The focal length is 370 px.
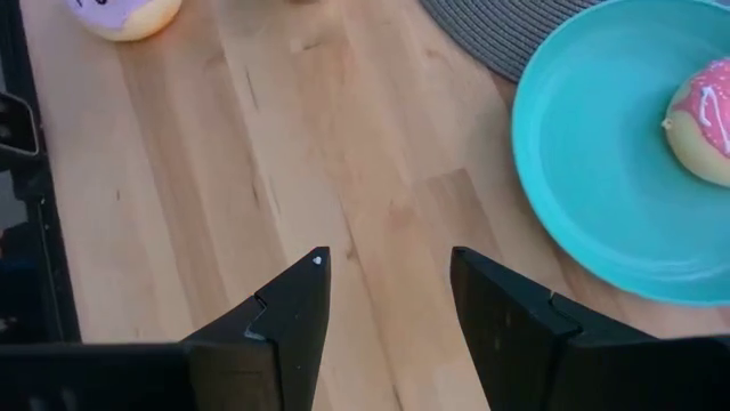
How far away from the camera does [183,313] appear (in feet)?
0.785

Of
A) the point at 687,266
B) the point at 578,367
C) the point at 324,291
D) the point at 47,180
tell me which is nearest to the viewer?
the point at 578,367

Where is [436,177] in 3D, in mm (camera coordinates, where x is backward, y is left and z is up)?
(-252, -49, 18)

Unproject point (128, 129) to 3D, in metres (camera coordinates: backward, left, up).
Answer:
(-0.265, 0.169, 0.054)

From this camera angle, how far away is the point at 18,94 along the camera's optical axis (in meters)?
0.271

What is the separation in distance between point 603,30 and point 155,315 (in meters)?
0.354

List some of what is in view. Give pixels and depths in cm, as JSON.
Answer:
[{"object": "pink donut", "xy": [706, 114], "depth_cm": 21.8}]

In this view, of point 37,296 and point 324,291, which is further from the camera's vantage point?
point 37,296

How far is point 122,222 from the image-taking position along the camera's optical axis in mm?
252

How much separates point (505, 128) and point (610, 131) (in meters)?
0.069

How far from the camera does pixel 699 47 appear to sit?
0.815 feet

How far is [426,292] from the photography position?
23.8cm

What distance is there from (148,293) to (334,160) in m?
0.151

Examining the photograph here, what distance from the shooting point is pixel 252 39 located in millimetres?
276

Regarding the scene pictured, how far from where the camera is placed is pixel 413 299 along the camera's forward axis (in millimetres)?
238

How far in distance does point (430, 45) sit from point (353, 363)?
22.6 centimetres

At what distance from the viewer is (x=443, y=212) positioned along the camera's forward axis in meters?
0.247

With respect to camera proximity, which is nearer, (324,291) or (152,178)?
(324,291)
